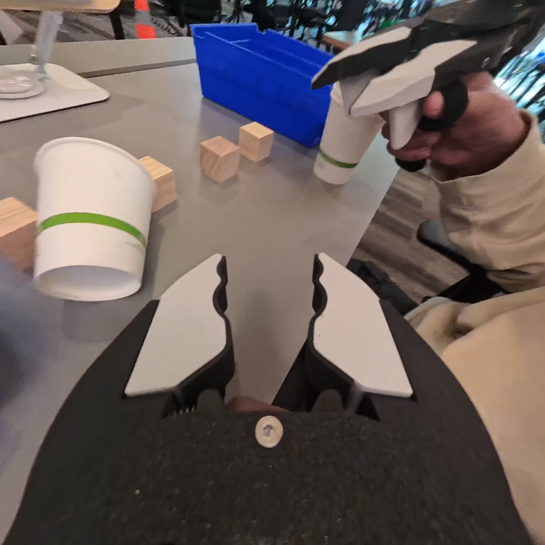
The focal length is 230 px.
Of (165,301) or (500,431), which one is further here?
(500,431)

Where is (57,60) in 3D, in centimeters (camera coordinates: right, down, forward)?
(-42.1, -41.6, 44.8)

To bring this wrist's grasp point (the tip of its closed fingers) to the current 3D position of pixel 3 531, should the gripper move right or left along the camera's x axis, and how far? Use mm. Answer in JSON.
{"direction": "left", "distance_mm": 141}

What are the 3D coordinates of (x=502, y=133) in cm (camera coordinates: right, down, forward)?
(21.8, -13.1, 21.6)

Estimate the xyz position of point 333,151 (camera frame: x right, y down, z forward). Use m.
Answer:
(0.091, -0.179, 0.339)

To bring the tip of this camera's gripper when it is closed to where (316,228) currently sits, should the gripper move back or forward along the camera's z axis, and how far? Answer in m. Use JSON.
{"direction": "forward", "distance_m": 0.166}

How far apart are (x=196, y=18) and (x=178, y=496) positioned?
346.1 centimetres

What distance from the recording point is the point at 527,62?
159.21 inches

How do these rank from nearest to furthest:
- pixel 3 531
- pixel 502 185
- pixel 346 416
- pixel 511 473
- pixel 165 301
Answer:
pixel 346 416, pixel 165 301, pixel 3 531, pixel 511 473, pixel 502 185

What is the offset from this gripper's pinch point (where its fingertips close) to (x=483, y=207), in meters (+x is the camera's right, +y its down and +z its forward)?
(0.254, -0.068, 0.130)

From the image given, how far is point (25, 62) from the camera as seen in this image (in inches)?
16.37

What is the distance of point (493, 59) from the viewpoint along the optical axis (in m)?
0.16

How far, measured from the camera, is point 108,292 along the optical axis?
19.4 cm

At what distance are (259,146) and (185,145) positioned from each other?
0.391ft

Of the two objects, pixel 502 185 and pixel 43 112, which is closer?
pixel 502 185

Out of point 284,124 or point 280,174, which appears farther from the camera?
point 284,124

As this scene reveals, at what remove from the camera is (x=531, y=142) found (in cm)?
22.3

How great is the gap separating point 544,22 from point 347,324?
31.0 centimetres

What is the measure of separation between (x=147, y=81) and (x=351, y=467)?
0.67m

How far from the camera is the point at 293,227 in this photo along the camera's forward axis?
0.30 m

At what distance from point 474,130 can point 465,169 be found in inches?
2.38

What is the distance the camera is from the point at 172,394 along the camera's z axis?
0.06 metres

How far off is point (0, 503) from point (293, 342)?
19.9 cm

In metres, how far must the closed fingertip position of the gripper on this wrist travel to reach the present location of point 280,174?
0.27

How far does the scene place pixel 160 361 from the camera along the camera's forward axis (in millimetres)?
68

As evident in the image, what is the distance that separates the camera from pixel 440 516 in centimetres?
3.8

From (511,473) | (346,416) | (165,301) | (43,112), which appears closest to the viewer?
(346,416)
